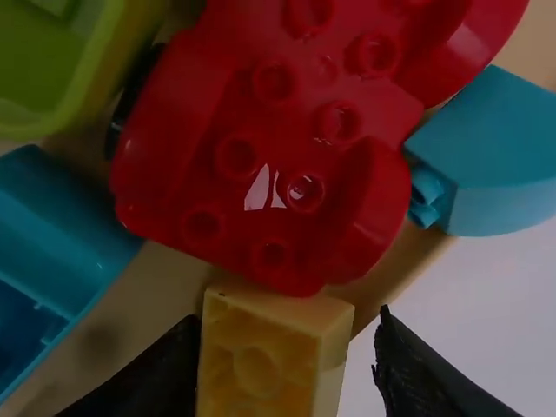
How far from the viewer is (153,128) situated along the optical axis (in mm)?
57

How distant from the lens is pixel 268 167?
0.067 metres

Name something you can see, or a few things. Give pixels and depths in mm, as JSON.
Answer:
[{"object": "yellow block", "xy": [260, 370], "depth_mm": 73}]

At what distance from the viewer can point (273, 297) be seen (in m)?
0.077

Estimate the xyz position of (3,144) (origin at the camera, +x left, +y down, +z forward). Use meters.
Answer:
(0.064, -0.015, 0.076)

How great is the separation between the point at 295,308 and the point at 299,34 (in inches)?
2.18

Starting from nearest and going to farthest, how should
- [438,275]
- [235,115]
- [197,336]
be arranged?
[235,115], [197,336], [438,275]

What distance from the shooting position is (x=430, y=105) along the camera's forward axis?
0.073 m

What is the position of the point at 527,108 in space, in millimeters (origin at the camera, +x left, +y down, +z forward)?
(-51, -22, 70)

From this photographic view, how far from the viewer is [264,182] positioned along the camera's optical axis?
0.222 ft

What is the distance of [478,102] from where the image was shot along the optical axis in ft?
0.239

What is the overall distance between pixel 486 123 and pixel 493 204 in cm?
1.7

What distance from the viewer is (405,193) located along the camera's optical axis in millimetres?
69

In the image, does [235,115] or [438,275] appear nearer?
[235,115]

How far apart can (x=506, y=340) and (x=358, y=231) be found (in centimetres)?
10.9

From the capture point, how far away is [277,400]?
74mm
